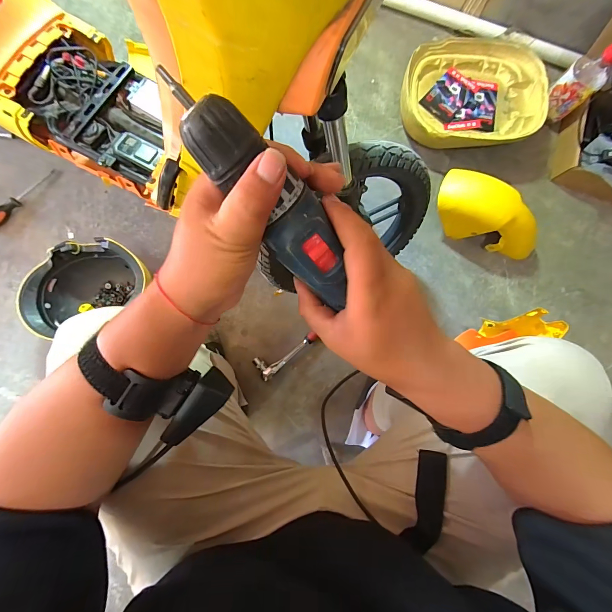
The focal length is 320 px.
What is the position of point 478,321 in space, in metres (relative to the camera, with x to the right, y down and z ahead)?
(0.480, 0.043, 0.883)

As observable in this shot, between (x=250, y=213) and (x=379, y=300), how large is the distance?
0.101 metres

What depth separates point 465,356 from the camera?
0.258 meters

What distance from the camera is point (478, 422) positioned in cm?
25.4

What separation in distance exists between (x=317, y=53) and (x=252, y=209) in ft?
0.571

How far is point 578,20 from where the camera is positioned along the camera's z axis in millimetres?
964

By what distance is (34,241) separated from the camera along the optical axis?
81.0 centimetres

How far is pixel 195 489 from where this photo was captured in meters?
0.336

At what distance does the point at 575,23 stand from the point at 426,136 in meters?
0.650

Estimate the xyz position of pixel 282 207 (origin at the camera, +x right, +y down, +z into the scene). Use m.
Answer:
(-0.014, -0.061, 0.197)

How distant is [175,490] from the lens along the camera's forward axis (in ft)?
1.064

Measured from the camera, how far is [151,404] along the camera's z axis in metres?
0.247

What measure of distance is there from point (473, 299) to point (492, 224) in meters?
0.210

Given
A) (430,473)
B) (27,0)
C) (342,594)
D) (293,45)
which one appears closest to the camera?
(342,594)

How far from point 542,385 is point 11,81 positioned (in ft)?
3.167

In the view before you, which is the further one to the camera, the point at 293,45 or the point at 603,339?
the point at 603,339

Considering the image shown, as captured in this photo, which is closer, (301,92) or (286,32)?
(286,32)

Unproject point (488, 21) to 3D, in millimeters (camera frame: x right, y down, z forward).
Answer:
(557, -868, 969)

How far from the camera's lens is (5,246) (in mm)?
806

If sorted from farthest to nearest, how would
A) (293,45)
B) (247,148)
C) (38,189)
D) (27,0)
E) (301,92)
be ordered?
(38,189)
(27,0)
(301,92)
(293,45)
(247,148)

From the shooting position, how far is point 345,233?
0.209 metres

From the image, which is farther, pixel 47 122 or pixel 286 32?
pixel 47 122

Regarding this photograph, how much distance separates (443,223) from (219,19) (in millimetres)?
780
